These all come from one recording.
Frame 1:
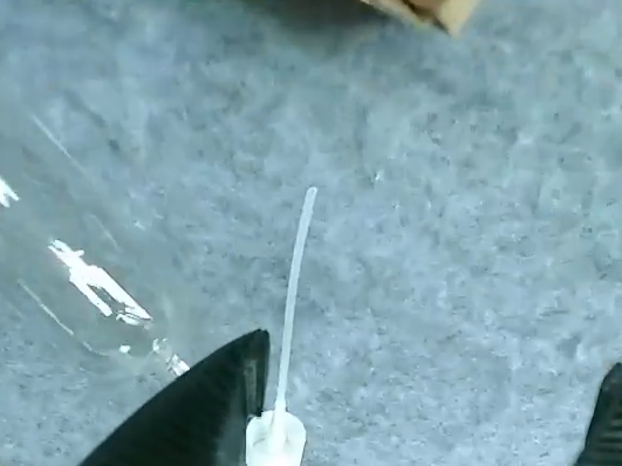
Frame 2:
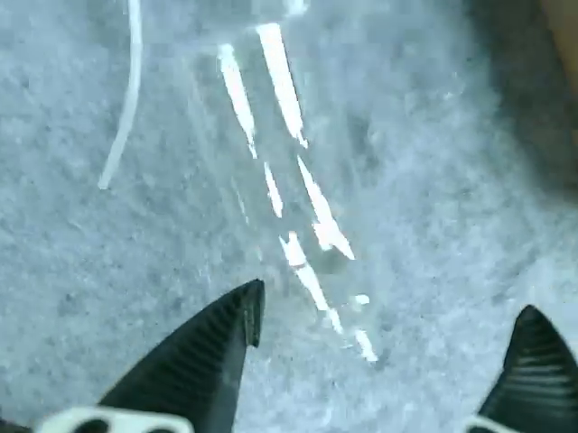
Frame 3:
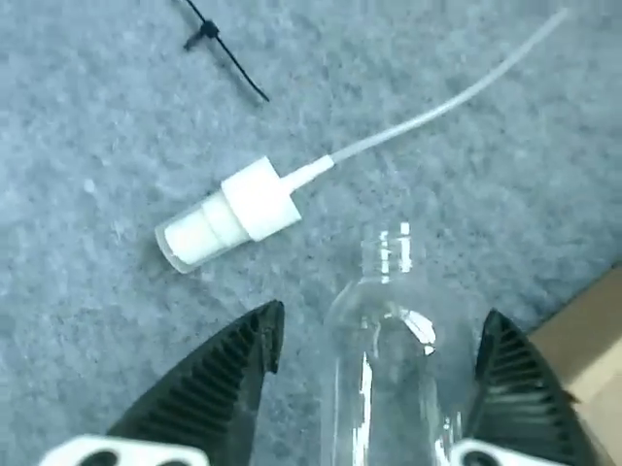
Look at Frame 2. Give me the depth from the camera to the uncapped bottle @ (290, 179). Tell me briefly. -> The uncapped bottle @ (290, 179) sits about 136 mm away.
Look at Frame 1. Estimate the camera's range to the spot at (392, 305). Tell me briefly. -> The depth is 183 mm.
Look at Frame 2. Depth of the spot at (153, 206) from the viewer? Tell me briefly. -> Estimated at 138 mm.
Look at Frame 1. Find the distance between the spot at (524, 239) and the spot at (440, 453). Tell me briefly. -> Looks like 99 mm.
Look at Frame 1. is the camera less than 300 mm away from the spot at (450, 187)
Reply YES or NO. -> YES
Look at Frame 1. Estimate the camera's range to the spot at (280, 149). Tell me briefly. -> Roughly 163 mm.
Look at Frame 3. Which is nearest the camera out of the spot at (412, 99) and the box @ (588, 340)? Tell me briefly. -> That's the box @ (588, 340).
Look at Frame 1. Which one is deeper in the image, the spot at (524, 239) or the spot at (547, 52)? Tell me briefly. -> The spot at (524, 239) lies farther out.
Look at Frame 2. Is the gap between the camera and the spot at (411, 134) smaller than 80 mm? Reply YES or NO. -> NO
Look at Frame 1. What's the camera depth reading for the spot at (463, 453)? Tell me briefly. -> Approximately 212 mm.
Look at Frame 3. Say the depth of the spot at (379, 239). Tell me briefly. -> The spot at (379, 239) sits about 146 mm away.
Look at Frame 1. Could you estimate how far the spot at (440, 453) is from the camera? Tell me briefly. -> It's 213 mm away.
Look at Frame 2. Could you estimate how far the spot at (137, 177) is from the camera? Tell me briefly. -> The depth is 135 mm.
